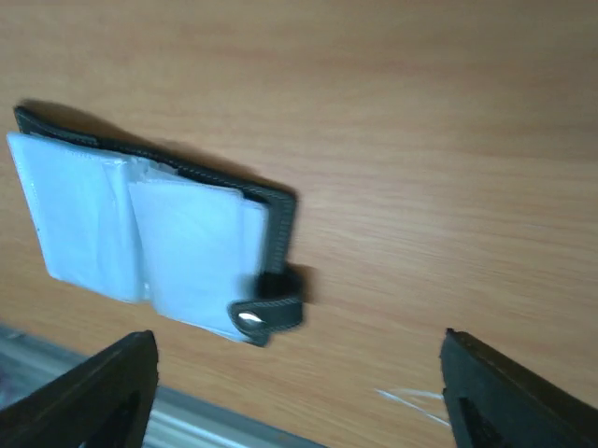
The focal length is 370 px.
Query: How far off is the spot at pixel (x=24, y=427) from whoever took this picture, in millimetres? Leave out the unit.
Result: 53
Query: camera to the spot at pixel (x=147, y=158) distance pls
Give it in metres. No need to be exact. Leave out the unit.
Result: 0.18
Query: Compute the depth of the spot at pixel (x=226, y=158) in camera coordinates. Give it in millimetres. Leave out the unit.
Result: 165
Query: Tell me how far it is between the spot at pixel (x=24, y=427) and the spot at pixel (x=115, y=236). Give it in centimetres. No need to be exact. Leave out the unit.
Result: 16
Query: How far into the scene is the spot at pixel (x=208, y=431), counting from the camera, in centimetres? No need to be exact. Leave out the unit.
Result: 30
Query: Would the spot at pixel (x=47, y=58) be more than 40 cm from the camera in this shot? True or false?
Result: false
